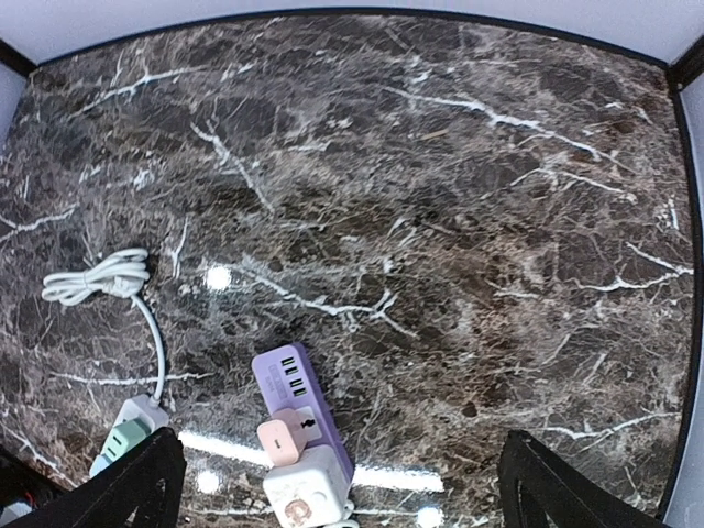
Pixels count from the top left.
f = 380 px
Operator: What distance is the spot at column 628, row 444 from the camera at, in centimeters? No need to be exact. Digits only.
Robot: 31
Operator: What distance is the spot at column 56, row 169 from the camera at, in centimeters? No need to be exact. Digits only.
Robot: 45
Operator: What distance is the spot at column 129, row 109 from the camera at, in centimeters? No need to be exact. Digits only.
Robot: 44
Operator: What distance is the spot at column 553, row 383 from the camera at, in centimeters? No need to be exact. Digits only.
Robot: 34
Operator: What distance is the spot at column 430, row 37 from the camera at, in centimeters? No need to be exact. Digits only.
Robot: 40
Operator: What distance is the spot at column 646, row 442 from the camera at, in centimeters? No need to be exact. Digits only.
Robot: 31
